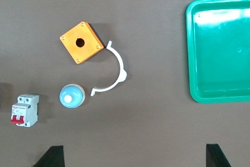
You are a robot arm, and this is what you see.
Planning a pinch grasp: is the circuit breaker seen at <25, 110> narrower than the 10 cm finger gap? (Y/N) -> Y
